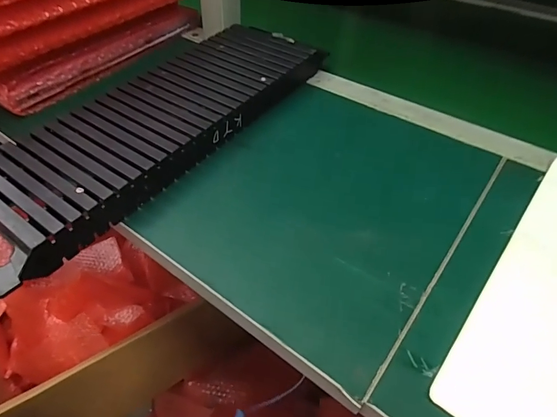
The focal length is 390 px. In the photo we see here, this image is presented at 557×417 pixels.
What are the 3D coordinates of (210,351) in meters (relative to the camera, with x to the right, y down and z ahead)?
(-0.141, 0.293, 0.789)

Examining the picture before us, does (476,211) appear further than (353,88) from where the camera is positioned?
No

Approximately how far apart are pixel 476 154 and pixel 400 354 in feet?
0.81

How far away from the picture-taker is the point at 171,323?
2.350 feet

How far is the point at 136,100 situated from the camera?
0.41m

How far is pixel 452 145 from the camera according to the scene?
0.42 metres

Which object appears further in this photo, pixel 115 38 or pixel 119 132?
pixel 115 38

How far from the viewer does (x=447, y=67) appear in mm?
775

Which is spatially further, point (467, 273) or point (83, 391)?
point (83, 391)

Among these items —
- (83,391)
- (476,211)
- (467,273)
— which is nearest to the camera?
(467,273)

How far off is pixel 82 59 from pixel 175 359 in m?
0.57

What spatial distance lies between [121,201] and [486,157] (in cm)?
35.9

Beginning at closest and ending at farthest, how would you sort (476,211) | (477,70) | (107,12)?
(476,211)
(107,12)
(477,70)

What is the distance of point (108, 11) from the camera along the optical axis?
476 mm

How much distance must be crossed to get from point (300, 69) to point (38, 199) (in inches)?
12.83

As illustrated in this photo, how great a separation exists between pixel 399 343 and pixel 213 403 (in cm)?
60.4

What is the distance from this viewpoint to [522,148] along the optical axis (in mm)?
425

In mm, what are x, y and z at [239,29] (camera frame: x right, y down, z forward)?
(-56, -254, 548)

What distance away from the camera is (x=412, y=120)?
0.46m

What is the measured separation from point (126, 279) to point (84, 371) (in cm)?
30.6

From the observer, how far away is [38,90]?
0.45 metres

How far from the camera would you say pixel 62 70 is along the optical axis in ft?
1.53

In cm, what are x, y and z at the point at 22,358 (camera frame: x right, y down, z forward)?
(-55.9, 32.8, 81.5)
